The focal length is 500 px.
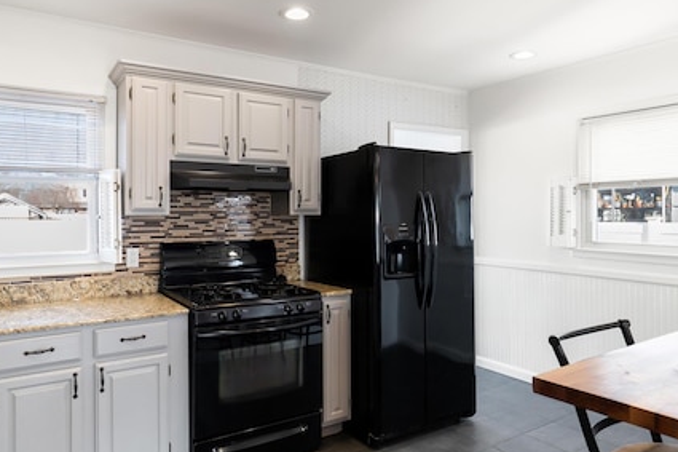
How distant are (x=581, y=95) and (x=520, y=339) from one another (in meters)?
1.99

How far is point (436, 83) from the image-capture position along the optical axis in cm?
437

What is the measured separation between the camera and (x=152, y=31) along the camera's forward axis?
3004mm

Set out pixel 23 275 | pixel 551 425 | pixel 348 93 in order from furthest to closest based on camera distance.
1. pixel 348 93
2. pixel 551 425
3. pixel 23 275

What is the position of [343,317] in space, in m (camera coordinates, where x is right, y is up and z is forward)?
(0.03, -0.58, 3.21)

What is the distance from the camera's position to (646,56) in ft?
11.3

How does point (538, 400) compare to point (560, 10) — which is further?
point (538, 400)

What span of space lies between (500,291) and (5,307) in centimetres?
363

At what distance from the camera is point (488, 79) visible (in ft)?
14.0

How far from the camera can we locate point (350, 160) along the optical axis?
10.6 feet

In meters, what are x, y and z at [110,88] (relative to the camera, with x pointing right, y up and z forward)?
(-1.36, 0.82, 2.92)

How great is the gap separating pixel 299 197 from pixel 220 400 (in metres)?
1.34

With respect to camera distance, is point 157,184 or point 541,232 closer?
point 157,184

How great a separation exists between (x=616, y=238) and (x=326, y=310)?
2.17 m

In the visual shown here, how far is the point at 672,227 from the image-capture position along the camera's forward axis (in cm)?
337

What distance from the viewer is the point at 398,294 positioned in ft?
10.2

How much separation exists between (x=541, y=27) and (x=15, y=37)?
3.03 metres

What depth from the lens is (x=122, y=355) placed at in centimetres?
241

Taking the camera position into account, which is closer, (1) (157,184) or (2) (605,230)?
(1) (157,184)

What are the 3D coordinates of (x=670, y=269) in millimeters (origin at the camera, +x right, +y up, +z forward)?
(2147, -276, 3347)

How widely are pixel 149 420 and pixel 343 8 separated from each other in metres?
2.39

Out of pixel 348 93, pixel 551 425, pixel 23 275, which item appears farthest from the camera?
pixel 348 93

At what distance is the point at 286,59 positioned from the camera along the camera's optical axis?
3.60 m
